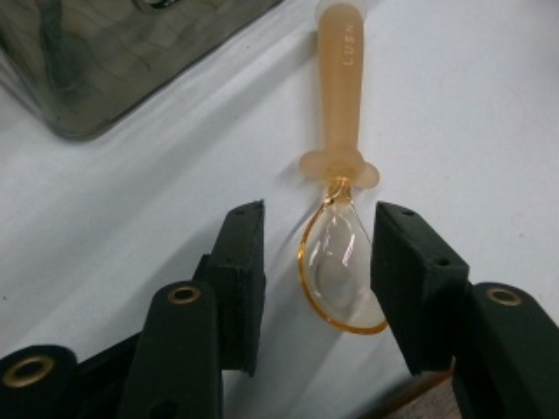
Find the real distance, not the image one, between the spot at (23,164) and the small spoon located at (341,262).
[A] 0.102 meters
[B] 0.069 meters
[A] 0.102 meters
Find the real distance, not the image one, between the spot at (365,220) and the spot at (463,390).
[A] 0.027 meters
[B] 0.057 meters
[B] 0.057 meters
Seen from the camera, which is farther off, the spot at (23,164) or the spot at (268,20)?
[A] the spot at (23,164)
[B] the spot at (268,20)
[B] the spot at (268,20)
the depth at the small spoon located at (341,262)?
[A] 0.103 meters
[B] 0.048 meters
[A] 0.103 meters
Which one is more distant from the lens: the spot at (463,390) or the spot at (341,391)?
[A] the spot at (341,391)
[B] the spot at (463,390)
[A] the spot at (341,391)
Given 0.05 meters, is the spot at (77,51) nearer the camera than that?
[A] Yes
[B] No
[B] No
